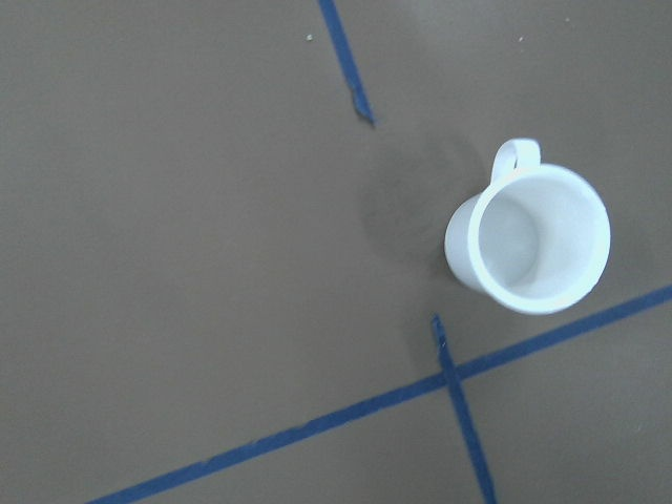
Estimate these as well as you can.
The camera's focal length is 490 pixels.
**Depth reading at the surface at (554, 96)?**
around 34.0 centimetres

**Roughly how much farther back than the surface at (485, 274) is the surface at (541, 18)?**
around 6.4 centimetres

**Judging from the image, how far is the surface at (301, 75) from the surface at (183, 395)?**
around 22.6 centimetres

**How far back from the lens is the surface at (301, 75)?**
around 33.0 centimetres

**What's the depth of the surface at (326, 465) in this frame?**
around 31.5 centimetres

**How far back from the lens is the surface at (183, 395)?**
around 31.4 centimetres

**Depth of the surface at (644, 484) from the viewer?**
around 33.1 centimetres

